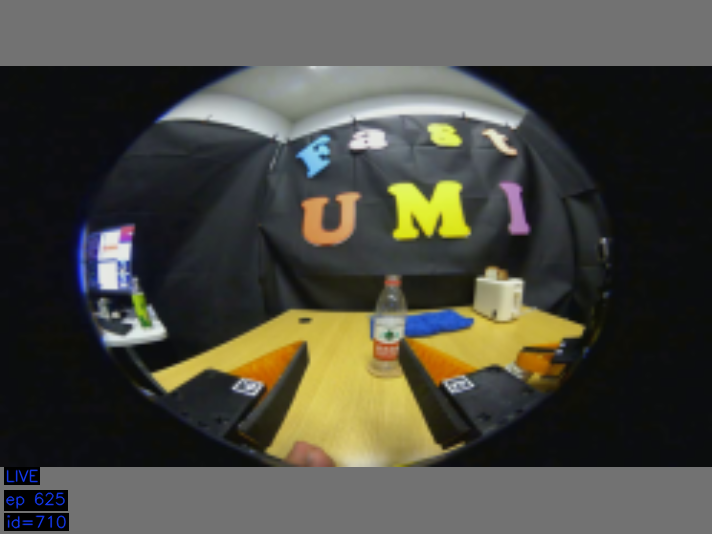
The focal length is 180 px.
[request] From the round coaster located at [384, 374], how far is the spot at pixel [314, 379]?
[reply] 12.7 centimetres.
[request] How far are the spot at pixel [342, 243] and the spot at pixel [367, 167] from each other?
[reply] 45.3 centimetres.
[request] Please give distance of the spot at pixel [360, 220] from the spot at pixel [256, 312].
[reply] 72.6 centimetres.
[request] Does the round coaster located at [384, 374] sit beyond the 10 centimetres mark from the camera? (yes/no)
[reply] Yes.
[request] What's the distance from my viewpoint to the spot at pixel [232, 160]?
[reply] 65.1 centimetres.
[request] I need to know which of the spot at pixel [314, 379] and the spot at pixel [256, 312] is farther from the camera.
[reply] The spot at pixel [256, 312].
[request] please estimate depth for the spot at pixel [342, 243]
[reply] 73.6 centimetres.
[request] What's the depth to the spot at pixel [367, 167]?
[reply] 73.0 centimetres.
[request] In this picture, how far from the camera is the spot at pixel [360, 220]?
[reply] 72.1 centimetres.
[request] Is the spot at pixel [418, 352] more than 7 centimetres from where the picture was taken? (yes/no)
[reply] Yes.
